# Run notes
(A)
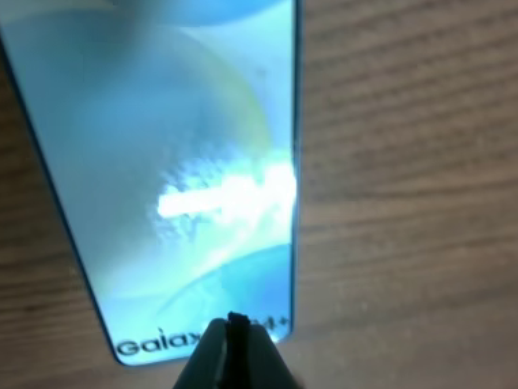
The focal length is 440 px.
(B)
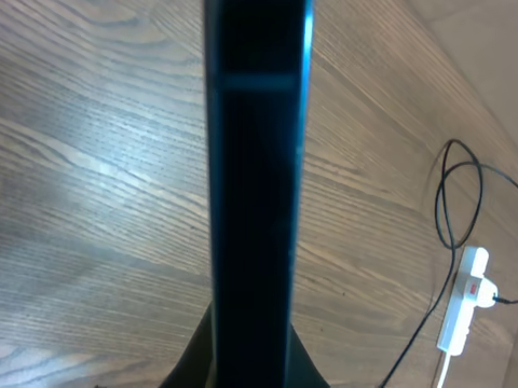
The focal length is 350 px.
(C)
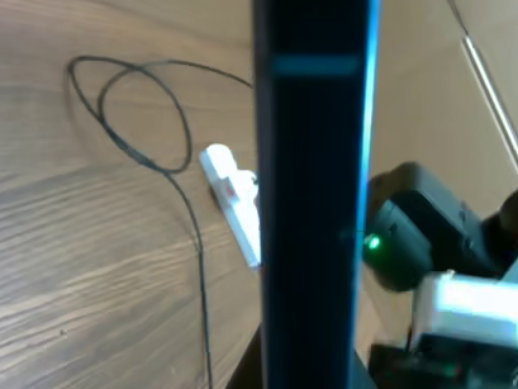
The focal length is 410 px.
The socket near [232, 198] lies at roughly 0.653 m from the camera.
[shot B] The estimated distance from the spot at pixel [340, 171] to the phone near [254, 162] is 0.419 m.
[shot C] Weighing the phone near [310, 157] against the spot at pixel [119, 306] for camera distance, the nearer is the phone near [310, 157].
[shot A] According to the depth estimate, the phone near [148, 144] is 0.123 m from the camera.
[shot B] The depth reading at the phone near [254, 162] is 0.049 m.
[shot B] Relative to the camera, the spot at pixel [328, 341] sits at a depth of 0.478 m.
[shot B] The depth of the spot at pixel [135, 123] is 0.299 m.
